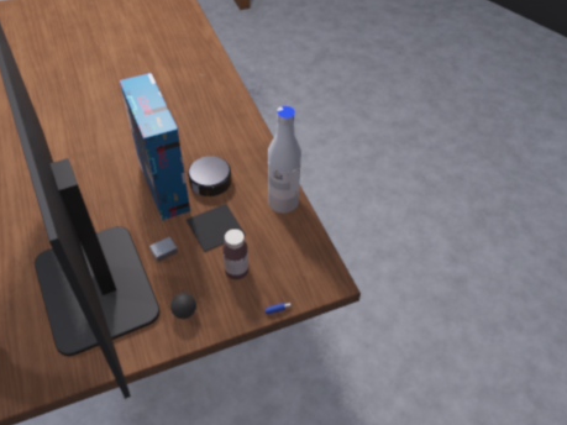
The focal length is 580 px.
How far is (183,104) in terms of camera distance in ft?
4.318

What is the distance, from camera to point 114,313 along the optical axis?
0.966 m

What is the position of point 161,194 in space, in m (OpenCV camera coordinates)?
(-0.221, -0.033, 1.049)

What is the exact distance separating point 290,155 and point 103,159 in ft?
1.414

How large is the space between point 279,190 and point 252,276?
166 mm

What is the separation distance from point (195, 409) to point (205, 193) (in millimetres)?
907

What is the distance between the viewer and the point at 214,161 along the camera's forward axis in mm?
1156

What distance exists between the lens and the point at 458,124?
2.610 meters

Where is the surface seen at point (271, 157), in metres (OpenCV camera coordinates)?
(-0.022, -0.097, 1.021)

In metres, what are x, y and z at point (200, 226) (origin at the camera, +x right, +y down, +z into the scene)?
(-0.156, 0.026, 1.093)

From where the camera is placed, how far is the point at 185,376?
1.836 m

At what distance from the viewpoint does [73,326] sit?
3.115 ft

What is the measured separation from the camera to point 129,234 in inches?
42.09

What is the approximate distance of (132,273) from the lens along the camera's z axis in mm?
1015

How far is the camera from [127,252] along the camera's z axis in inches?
41.07
